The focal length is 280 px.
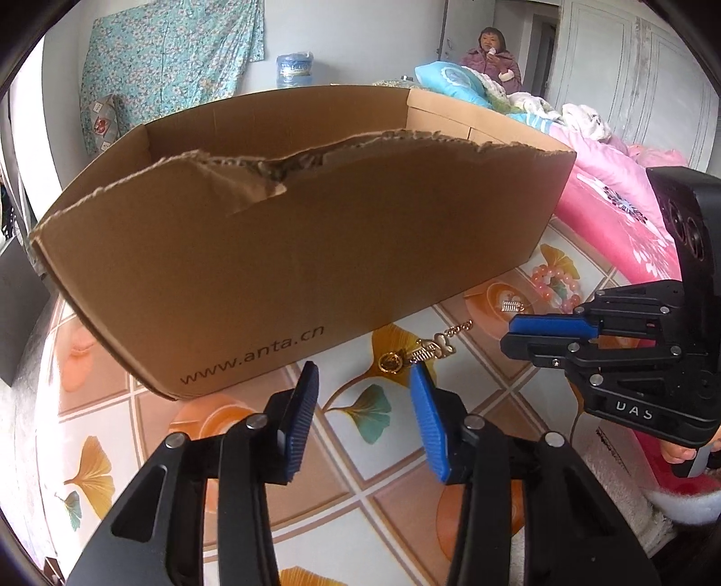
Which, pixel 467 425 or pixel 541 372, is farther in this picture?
pixel 541 372

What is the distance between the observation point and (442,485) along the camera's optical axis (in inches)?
4.11

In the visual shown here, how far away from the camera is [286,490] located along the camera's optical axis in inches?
3.93

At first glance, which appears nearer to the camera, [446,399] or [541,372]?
[446,399]

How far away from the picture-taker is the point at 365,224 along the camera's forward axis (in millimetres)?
98

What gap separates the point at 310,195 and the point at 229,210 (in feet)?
0.08

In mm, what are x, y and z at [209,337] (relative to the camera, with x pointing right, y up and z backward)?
(-61, -14, -99)

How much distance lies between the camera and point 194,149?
0.655 ft

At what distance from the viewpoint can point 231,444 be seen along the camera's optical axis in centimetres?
6.4

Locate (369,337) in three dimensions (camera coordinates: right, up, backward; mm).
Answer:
(5, -20, -159)

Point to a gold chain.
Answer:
(428, 349)

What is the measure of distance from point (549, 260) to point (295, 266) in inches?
9.62

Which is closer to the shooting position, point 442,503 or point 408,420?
point 442,503

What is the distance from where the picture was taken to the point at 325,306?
0.400 feet

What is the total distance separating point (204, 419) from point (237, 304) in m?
0.07

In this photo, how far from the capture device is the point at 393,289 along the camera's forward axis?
0.14 m

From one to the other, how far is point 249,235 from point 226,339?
50 millimetres

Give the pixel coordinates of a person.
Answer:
[490, 54]

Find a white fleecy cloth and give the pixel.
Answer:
(621, 486)

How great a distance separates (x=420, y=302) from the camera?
16.6cm
